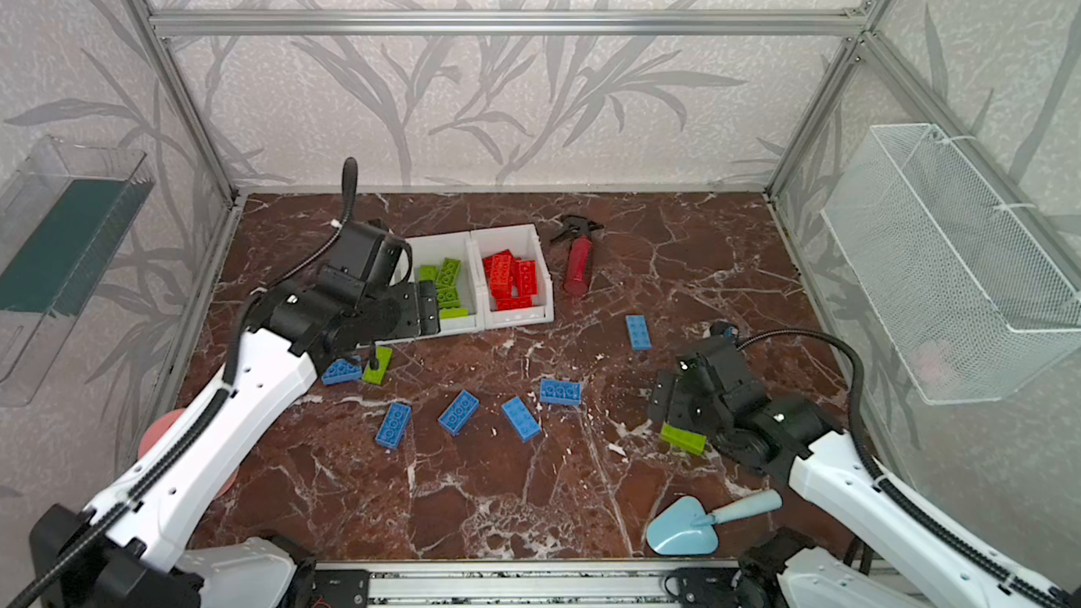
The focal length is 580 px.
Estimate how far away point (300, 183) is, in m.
1.260
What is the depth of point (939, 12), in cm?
84.2
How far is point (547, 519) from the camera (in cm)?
81.9
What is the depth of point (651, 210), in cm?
120.6
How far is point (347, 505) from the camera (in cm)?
83.1
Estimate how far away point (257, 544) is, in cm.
64.1
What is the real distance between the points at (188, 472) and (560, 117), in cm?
91.2
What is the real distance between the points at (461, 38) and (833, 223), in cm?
68.1
